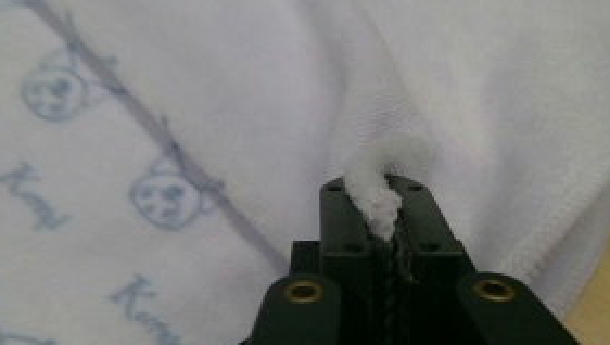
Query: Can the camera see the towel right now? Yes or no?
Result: yes
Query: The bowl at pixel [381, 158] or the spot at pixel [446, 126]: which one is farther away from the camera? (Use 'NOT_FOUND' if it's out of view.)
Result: NOT_FOUND
